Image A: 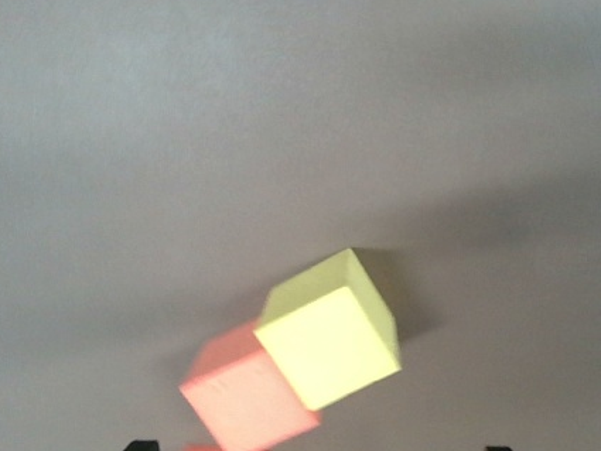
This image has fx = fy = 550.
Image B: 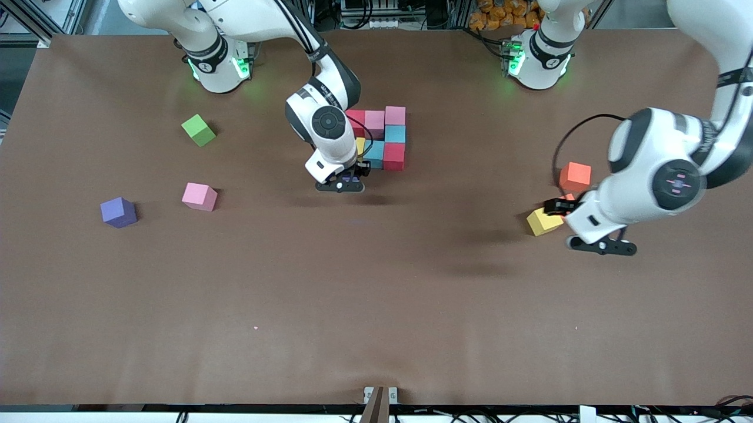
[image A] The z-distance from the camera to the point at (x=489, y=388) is 369 mm.
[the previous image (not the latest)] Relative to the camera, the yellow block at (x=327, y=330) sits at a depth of 299 mm.
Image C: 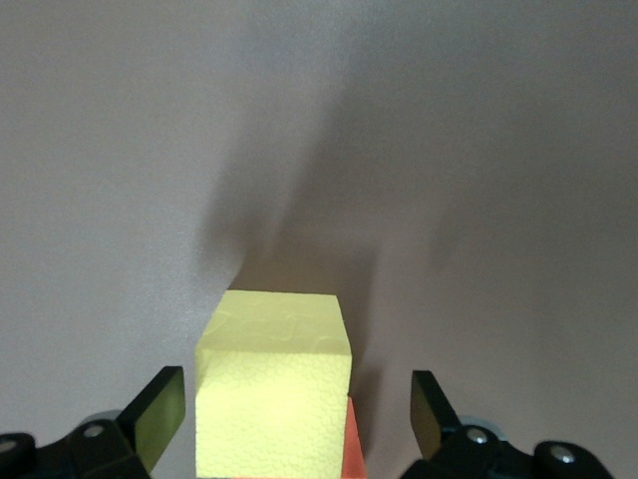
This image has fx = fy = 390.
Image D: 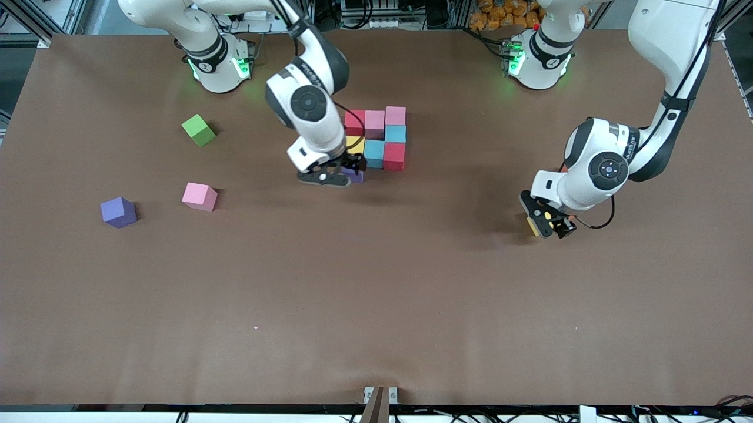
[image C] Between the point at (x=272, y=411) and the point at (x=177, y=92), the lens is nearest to the point at (x=272, y=411).
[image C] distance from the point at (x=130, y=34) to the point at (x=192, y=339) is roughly 154 mm
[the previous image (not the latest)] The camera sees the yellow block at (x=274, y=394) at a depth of 149 mm.
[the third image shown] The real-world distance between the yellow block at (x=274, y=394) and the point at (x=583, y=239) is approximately 182 mm.
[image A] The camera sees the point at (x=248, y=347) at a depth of 333 mm.
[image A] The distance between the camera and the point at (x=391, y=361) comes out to 301 mm.
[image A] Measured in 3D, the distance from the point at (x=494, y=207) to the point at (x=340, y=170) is 98 mm.
